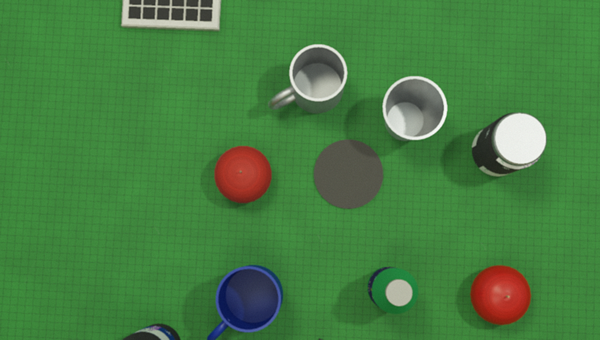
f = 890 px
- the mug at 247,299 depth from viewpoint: 115.4cm.
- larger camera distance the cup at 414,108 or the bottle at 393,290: The cup.
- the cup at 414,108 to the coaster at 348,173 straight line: 12.3cm.
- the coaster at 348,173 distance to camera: 116.8cm.
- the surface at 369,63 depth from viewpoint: 118.5cm.
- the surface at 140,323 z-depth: 115.6cm.
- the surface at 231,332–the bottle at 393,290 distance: 25.0cm.
